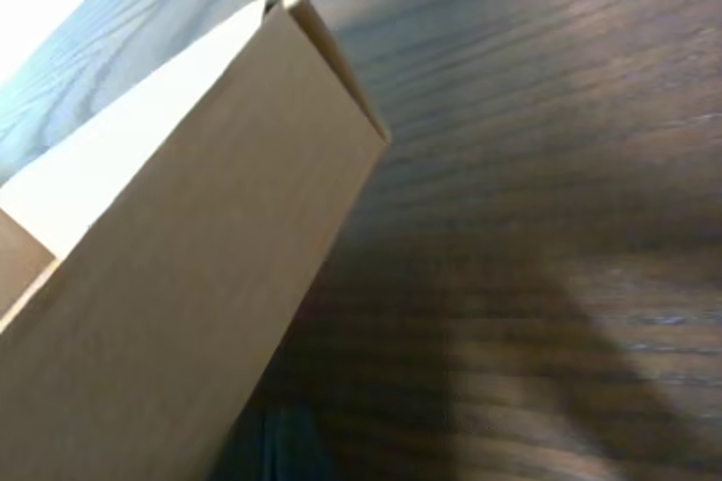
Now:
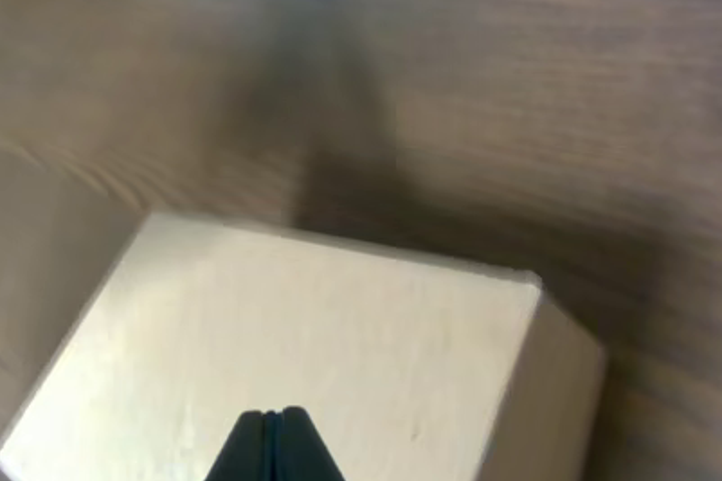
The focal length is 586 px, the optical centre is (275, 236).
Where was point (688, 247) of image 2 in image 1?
[480, 477]
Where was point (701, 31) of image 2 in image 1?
[397, 104]
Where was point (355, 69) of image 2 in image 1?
hidden
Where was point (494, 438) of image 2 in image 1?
out of view
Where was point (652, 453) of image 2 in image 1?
out of view
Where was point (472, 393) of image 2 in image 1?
out of view
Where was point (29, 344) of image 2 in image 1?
out of view
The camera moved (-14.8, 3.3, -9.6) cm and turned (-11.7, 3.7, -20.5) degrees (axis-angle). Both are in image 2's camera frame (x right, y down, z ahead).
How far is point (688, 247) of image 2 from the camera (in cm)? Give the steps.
Match in image 1: (480, 477)
Lens distortion: small
With the camera's turn undone = (480, 477) rotated by (11.7, -3.7, 20.5) degrees = (358, 390)
Parallax in x = 358 - 688 = -330 px
Pixels from centre = 358 - 275 = 83 px
Depth = (focal length × move right - pixels from centre × move ahead) / parallax = (586 × (-14.8) - 83 × (-9.6)) / (-330) = (-8672.8 - (-796.8)) / (-330) = -7876 / (-330) = 23.9 cm
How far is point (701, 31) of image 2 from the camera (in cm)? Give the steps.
Match in image 1: (397, 104)
Lens distortion: small
With the camera's turn undone = (397, 104) rotated by (11.7, -3.7, 20.5) degrees = (427, 24)
Parallax in x = 427 - 701 = -274 px
Pixels from centre = 427 - 275 = 152 px
Depth = (focal length × move right - pixels from centre × move ahead) / parallax = (586 × (-14.8) - 152 × (-9.6)) / (-274) = (-8672.8 - (-1459.2)) / (-274) = -7213.6 / (-274) = 26.3 cm
